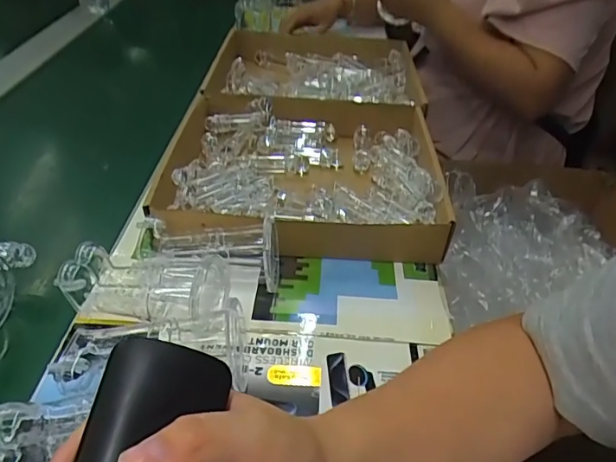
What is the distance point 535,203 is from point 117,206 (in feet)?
3.743

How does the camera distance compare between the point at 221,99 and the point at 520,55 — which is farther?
the point at 520,55

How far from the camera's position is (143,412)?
7.94 inches

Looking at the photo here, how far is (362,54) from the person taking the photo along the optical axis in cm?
88.6

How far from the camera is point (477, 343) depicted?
14.22 inches

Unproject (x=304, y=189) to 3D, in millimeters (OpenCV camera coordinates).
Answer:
(-5, -51, 608)

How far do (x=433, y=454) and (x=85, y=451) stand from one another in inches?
7.91

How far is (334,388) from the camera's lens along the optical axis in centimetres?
40.1

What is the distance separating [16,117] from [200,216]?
40.40 inches

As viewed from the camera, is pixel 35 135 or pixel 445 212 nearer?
pixel 445 212

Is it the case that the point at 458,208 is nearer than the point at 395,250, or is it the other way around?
the point at 395,250

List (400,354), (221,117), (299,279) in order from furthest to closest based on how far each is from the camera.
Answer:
(221,117) → (299,279) → (400,354)

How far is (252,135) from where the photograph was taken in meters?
0.681

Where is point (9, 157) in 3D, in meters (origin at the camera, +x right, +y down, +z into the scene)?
(-0.804, -0.199, 1.350)

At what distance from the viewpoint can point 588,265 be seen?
77.6 cm

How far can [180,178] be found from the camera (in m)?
0.559

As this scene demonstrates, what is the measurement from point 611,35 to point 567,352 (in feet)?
2.139

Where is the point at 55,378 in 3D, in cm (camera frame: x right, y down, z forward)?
(-17.6, 10.3, 35.0)

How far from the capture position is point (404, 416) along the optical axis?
0.296 metres

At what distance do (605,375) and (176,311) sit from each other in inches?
12.79

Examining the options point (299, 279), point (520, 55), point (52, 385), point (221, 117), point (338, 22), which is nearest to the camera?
point (52, 385)

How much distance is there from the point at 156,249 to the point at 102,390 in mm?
287

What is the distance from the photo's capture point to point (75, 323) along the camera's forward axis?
0.447 metres
